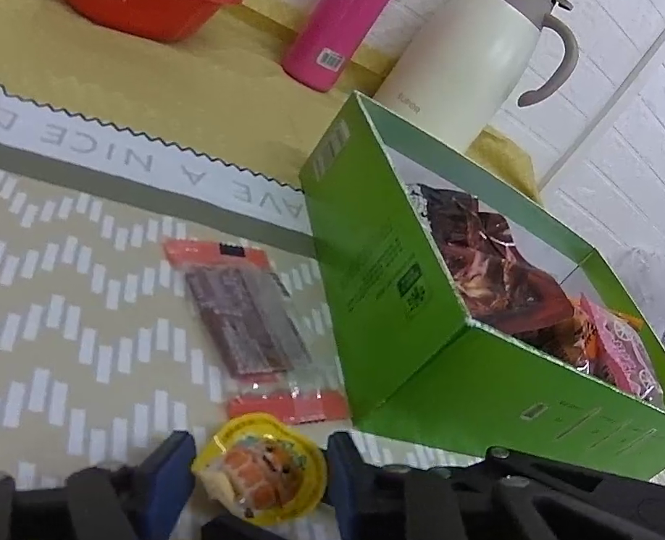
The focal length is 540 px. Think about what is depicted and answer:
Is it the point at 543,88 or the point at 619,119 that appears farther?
the point at 619,119

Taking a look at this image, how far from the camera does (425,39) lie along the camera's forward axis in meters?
0.585

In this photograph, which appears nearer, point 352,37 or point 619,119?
point 352,37

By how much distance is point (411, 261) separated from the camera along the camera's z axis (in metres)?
0.220

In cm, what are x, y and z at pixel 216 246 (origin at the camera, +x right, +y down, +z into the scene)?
(-5.3, -1.1, 24.2)

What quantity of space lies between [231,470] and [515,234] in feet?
1.142

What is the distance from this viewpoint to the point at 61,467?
132 millimetres

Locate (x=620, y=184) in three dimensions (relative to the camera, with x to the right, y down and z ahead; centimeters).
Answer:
(54.3, -16.8, 90.7)

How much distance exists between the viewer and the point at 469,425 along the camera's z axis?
22.6cm

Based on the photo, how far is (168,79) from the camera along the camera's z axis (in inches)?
14.68

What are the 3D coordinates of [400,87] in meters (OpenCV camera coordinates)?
(0.082, -0.215, 0.606)

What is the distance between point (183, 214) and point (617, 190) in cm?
90.9

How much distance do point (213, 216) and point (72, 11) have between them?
27.5 centimetres

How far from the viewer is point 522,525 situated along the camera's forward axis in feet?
0.251

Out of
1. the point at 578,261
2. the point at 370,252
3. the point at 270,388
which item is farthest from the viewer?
the point at 578,261

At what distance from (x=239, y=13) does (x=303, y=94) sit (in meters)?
0.135

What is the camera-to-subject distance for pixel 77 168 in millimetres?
237

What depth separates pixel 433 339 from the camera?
193 mm

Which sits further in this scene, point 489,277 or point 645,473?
point 645,473

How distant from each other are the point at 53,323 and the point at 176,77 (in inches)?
10.85

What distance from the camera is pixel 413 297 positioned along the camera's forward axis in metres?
0.211

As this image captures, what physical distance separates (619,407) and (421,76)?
0.455 meters

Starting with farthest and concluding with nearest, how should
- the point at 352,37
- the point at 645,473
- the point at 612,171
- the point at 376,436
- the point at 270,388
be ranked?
1. the point at 612,171
2. the point at 352,37
3. the point at 645,473
4. the point at 376,436
5. the point at 270,388
